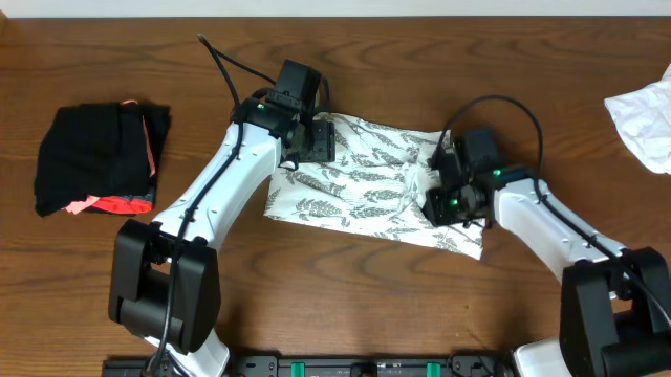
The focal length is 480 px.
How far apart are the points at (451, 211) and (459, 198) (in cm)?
3.8
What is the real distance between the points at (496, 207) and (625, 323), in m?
0.207
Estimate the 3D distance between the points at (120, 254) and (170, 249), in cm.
4.6
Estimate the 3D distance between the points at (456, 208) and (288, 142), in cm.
32.2
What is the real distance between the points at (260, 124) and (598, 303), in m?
0.401
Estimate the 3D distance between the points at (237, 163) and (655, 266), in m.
0.425
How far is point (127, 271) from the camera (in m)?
0.451
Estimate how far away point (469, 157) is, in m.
0.724
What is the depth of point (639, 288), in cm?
48.0
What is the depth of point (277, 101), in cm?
64.4
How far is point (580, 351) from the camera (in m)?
0.463
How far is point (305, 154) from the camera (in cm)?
75.4
